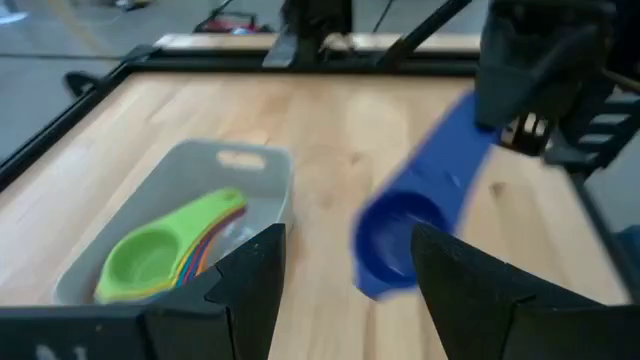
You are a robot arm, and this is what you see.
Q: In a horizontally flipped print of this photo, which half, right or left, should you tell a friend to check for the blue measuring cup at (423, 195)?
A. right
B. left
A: B
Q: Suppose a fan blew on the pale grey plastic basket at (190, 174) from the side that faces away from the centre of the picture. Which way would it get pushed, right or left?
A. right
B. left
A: A
